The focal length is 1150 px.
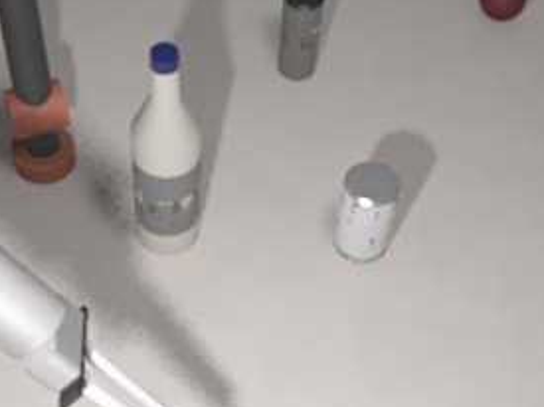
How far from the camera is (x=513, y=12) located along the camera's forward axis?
5.299 feet

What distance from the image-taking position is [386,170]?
4.314 feet

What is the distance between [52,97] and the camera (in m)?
1.345

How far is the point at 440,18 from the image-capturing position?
1.650 meters

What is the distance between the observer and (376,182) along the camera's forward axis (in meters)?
1.303

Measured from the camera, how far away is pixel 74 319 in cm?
92.3

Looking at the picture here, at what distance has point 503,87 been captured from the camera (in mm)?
1576

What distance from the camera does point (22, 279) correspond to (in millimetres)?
867

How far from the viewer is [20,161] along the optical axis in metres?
1.402
